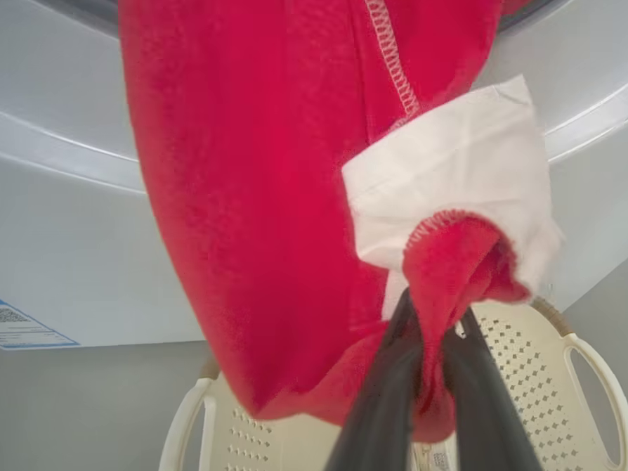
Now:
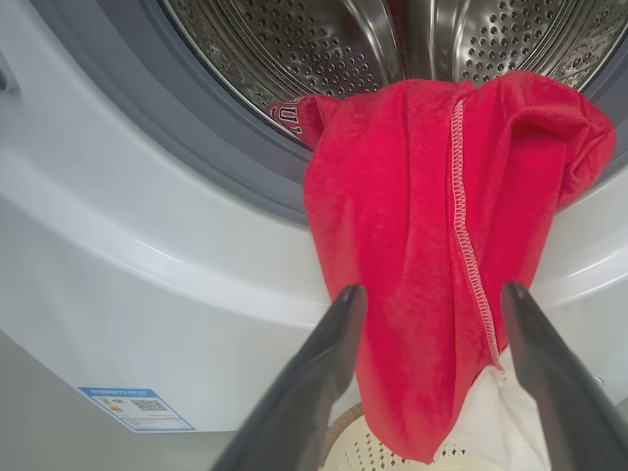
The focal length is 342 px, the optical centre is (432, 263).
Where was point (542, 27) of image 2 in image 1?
out of view
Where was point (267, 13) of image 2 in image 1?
out of view
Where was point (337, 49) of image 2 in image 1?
out of view
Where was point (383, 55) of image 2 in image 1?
out of view
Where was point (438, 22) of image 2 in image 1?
out of view
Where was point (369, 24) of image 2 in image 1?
out of view
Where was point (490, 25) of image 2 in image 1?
out of view
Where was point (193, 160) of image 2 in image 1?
out of view
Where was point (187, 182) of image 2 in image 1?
out of view
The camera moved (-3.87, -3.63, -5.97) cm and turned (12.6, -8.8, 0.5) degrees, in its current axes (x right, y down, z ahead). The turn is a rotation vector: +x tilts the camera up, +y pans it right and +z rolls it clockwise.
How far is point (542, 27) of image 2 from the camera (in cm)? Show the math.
Match in image 1: out of view, so can't triangulate
Depth by eye ≈ 43.2 cm
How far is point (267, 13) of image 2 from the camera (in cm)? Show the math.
Match in image 1: out of view, so can't triangulate
Depth by eye ≈ 41.5 cm
